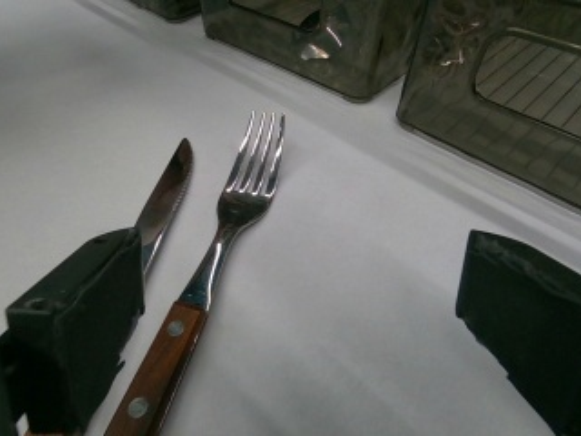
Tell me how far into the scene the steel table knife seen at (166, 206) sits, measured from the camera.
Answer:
Close to 17.7 centimetres.
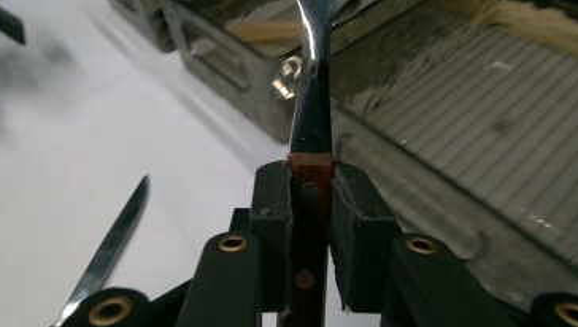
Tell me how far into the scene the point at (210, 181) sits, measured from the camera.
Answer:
Close to 24.4 centimetres.
